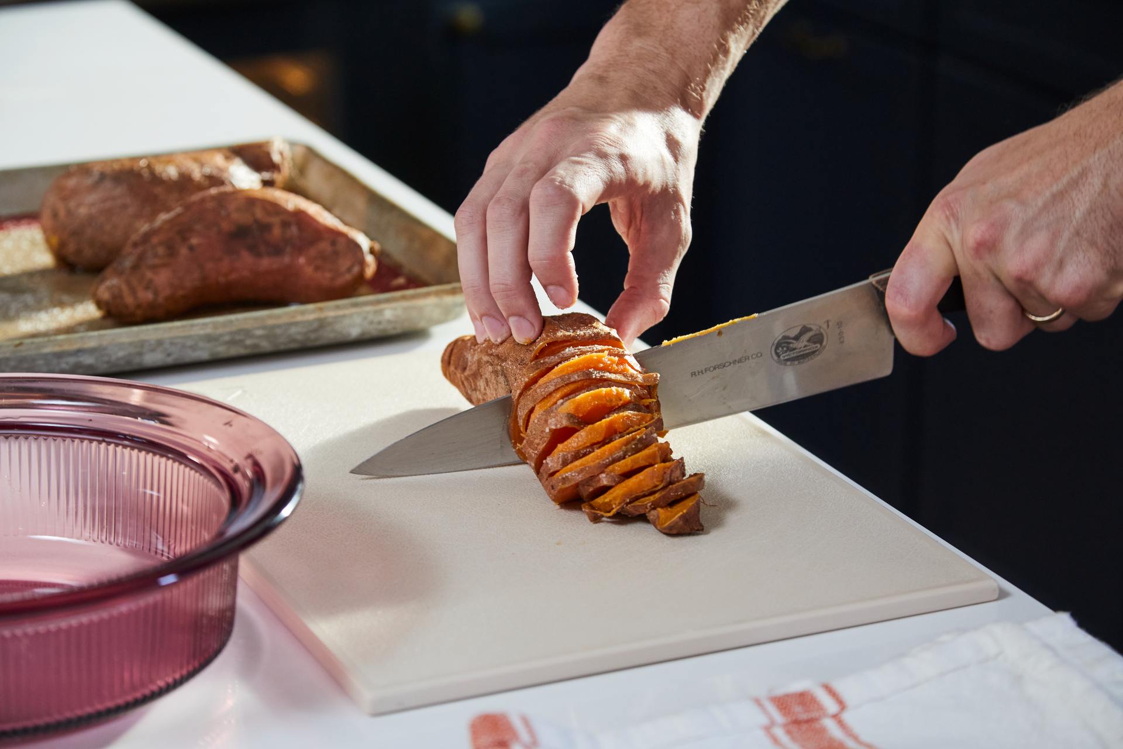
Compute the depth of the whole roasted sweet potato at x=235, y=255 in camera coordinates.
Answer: 96 centimetres
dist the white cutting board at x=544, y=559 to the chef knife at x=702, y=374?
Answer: 13 centimetres
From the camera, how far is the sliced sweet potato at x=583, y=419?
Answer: 77 centimetres
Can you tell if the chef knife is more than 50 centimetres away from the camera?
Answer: Yes
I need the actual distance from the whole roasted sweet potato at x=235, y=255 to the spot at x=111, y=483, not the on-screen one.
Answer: 26 centimetres
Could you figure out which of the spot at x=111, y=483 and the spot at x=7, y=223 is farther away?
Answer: The spot at x=7, y=223
